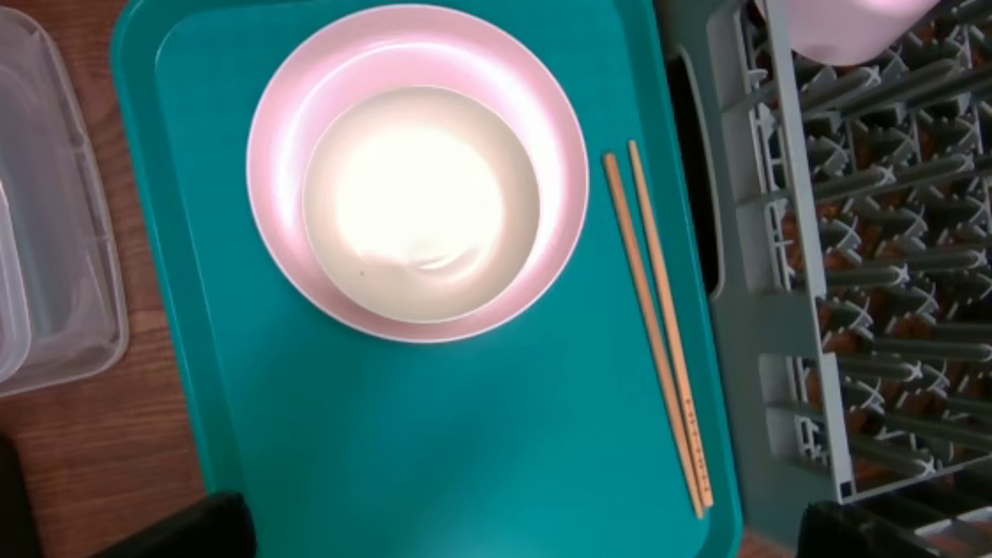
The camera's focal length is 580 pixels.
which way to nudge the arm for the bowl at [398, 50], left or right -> left
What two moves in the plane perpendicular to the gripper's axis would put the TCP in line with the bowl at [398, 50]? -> 7.3 centimetres left, 6.6 centimetres up
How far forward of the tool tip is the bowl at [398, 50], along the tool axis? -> about 28.7 centimetres
